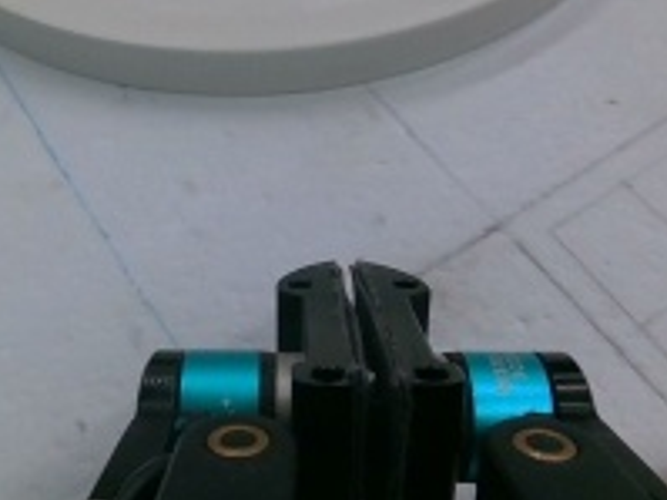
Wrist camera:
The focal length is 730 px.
Depth of the surface at 239,330 from the viewer? Give it in centimeters. Number only.
13.3
From the camera, how far is the surface at 527,82? Give it in centimeters. Number only.
16.4
Is the distance from the camera to the surface at 276,55 smaller than the distance from the camera to the surface at 186,313?
No.
Estimate the distance from the camera to the surface at 320,115. Give it in centimeters. Number only.
15.8
Need depth of the surface at 310,243 from the camera. Give it in centimeters. Number only.
14.3
Based on this photo, what's the distance between the surface at 320,115 and the surface at 310,243? Give it in centimeters. Number only.
3.2
The surface at 504,132 is how far from the camera? Give it in centimeters. Number only.
15.7
